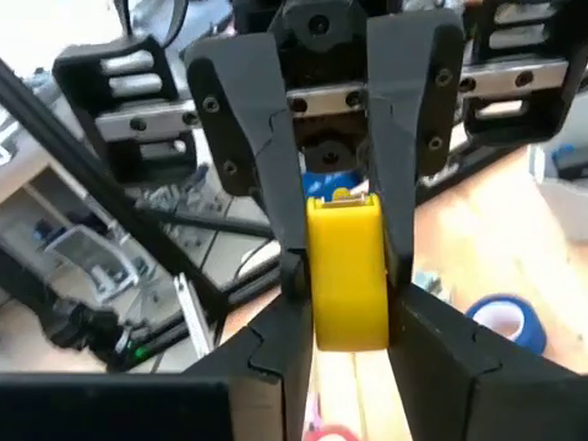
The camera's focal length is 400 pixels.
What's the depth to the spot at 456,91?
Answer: 12.8 centimeters.
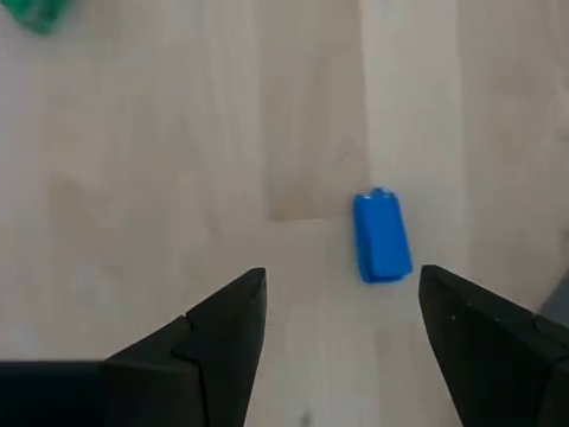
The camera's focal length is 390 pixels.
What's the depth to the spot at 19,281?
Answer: 16.7 centimeters.
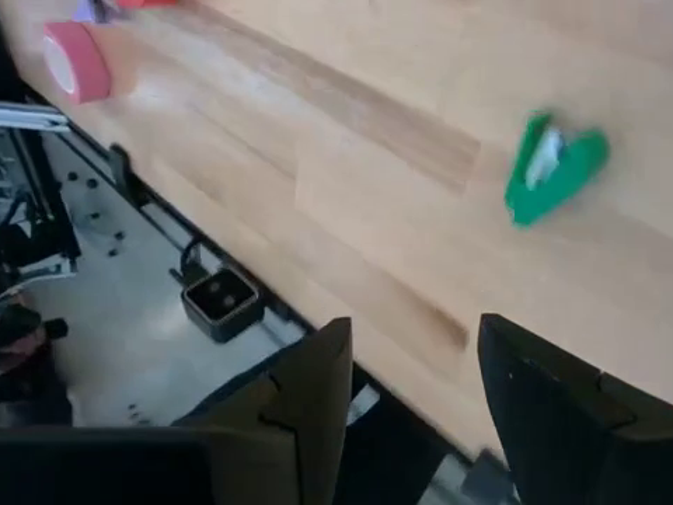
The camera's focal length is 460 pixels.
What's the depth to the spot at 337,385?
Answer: 8.1 centimeters.
